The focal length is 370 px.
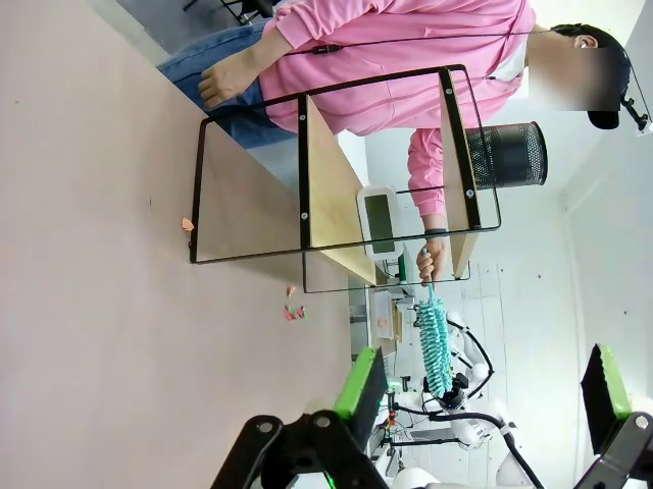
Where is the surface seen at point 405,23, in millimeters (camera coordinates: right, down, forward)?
(150, -427, 598)

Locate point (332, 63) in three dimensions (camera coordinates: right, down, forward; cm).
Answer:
(1.2, -36.4, 66.0)

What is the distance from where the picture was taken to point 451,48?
616 mm

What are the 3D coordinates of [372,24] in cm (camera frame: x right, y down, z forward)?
(8.9, -42.7, 60.9)

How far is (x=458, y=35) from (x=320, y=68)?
0.922 ft

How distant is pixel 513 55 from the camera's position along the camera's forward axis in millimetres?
632

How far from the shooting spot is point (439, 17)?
1.906 ft

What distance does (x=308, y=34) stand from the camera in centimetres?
58.1

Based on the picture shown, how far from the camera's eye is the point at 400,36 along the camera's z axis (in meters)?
0.61

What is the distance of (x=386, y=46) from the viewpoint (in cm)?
62.9

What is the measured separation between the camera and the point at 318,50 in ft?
2.15

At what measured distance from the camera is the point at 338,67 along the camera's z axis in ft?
2.18

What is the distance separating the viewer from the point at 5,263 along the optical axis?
0.792 feet
